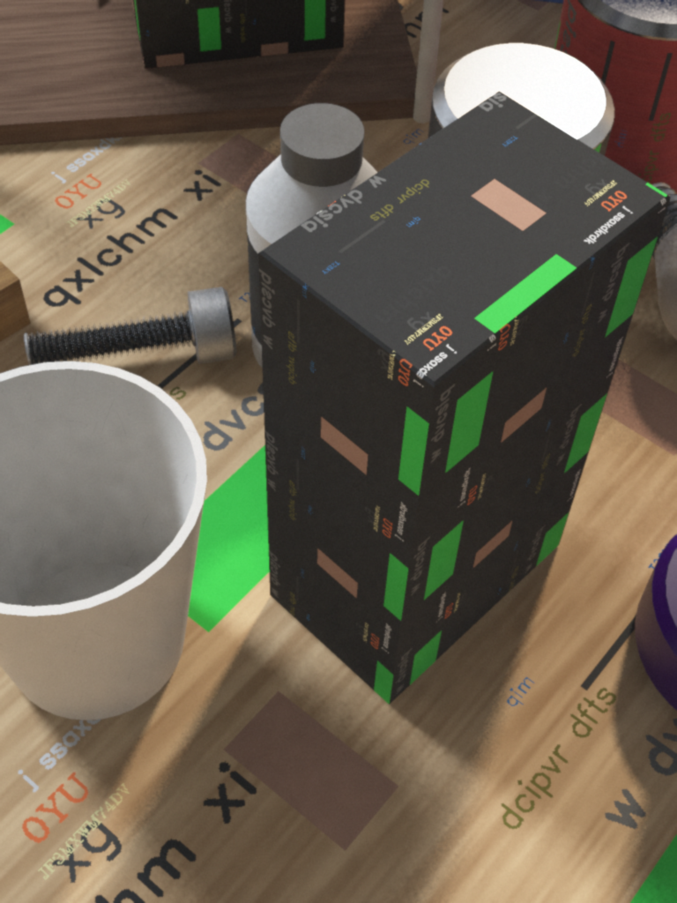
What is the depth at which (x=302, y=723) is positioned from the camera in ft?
1.452

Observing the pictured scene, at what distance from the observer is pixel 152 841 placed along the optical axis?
1.367 ft

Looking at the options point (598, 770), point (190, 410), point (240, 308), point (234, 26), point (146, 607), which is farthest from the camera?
point (234, 26)

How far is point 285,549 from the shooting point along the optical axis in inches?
17.05

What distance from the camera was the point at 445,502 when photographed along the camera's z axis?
359mm

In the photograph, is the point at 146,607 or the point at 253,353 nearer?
the point at 146,607

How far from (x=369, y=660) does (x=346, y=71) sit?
1.078 feet

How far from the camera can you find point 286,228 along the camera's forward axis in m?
0.463

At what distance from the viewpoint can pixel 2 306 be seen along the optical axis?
0.527 m

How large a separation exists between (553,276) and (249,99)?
33.8 centimetres

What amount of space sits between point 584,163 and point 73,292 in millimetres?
280

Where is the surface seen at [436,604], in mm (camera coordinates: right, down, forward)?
(32, 50, 414)

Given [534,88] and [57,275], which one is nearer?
[534,88]

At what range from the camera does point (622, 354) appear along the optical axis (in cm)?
54.6

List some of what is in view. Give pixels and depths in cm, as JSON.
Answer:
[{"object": "cup", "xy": [92, 533], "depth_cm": 46.1}]

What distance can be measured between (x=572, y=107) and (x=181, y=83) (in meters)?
0.243

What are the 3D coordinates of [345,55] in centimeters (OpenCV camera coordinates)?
(0.4, -20.1, 64.1)

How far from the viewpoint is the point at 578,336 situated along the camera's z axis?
1.168ft
